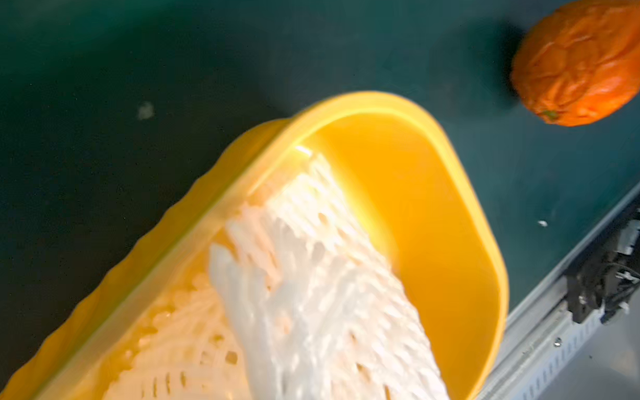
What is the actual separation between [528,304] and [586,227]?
0.10m

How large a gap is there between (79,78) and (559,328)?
1.485ft

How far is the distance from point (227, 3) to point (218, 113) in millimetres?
41

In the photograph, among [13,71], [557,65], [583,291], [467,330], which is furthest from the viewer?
[583,291]

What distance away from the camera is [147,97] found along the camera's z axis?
12.8 cm

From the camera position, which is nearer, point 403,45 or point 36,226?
point 36,226

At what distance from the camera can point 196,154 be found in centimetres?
14.4

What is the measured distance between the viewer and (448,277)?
0.19 m

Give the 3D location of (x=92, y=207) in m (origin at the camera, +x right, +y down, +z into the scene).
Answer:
(-0.089, 0.003, 0.128)

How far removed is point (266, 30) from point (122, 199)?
0.292 feet

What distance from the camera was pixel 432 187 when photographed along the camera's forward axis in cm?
15.5

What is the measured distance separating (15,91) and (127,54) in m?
0.04

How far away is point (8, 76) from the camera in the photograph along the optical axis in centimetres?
10.4

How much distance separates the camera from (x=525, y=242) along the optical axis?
12.26 inches

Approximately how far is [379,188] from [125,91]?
0.12 metres

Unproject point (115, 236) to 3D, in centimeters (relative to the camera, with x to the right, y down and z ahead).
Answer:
(-8.3, 1.4, 13.6)

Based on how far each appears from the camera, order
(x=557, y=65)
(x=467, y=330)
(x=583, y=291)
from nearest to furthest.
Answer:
(x=467, y=330) → (x=557, y=65) → (x=583, y=291)

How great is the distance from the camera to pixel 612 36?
200 millimetres

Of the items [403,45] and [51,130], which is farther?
[403,45]

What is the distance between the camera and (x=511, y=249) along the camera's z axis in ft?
0.99

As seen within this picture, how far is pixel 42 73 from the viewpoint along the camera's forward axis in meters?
0.11

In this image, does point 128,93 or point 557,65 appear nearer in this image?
point 128,93

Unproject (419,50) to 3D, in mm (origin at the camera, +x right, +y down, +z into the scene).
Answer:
(54, -77, 196)
